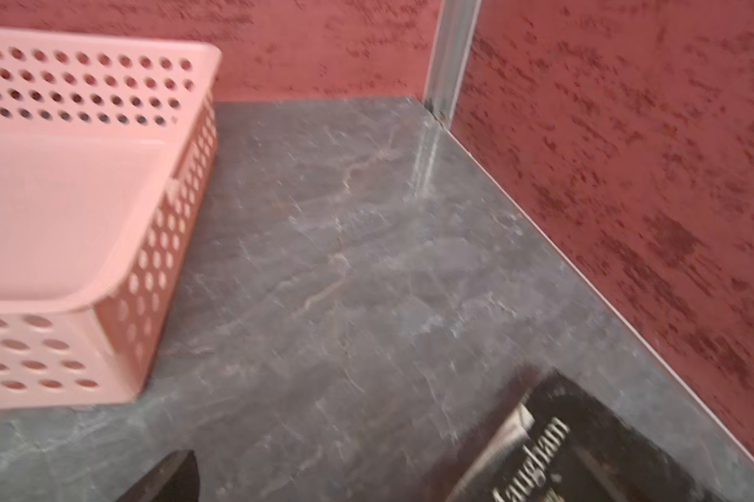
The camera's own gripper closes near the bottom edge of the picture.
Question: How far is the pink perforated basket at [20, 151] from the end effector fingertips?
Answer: 392 millimeters.

